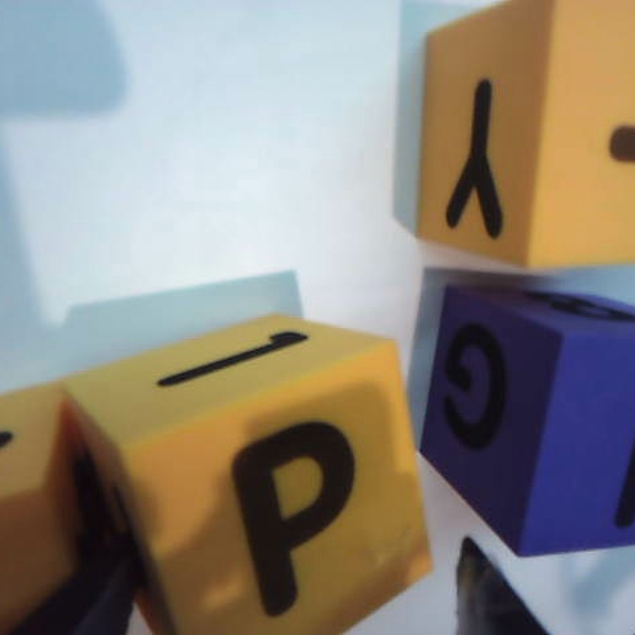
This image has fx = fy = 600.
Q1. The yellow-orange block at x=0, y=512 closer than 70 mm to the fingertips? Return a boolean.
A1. True

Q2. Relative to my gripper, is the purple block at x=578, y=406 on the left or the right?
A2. Right for the purple block at x=578, y=406.

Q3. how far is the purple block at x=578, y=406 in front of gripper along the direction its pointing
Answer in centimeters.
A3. Approximately 3.5 cm.

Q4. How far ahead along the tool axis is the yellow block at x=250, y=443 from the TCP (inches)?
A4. Looks like 0.4 in.

